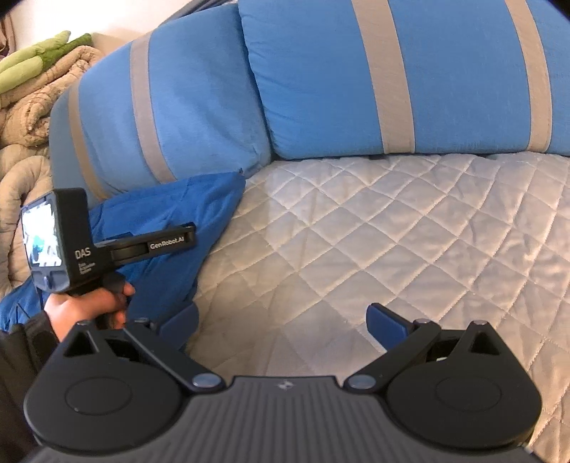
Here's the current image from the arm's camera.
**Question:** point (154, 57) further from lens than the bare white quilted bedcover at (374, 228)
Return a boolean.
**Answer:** True

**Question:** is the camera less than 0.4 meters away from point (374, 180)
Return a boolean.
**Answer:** True

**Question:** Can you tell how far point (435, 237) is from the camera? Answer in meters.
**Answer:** 0.216

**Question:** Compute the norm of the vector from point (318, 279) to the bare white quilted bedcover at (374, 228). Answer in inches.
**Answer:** 3.0

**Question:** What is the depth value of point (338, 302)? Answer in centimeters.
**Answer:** 20.7

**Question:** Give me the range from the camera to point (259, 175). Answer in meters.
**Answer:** 0.376

